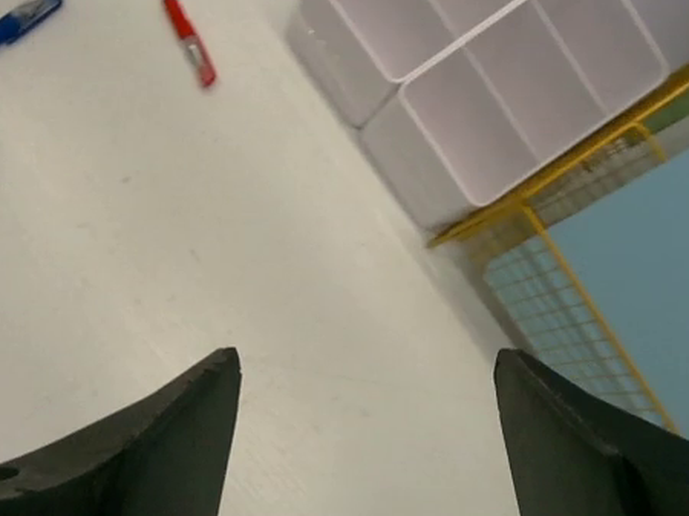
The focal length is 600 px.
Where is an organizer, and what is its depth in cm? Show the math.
Pixel: (570, 54)
Endpoints: (389, 183), (633, 9)
Span in pixels = sqrt((633 - 389)^2 + (183 - 9)^2) = 300 px
True span: about 19.9 cm
Distance = focal length * true span / span in pixels = 600 * 19.9 / 300 = 39.8 cm
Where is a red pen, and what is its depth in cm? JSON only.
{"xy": [181, 23], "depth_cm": 39.9}
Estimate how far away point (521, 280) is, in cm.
38.1
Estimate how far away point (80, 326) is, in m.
0.343
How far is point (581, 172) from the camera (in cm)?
37.8
